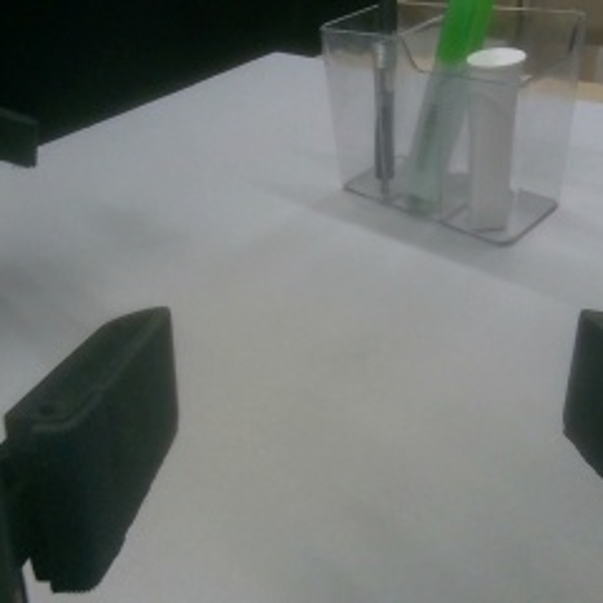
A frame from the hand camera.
[INFO] true width of the white cylindrical tube at (493, 64) (centimetres): 2
[INFO] the white cylindrical tube at (493, 64) estimated length (centimetres): 9
[INFO] the white cylindrical tube at (493, 64) distance from viewpoint (centimetres): 25
[INFO] the holder at (453, 129) z distance from camera (centimetres): 27
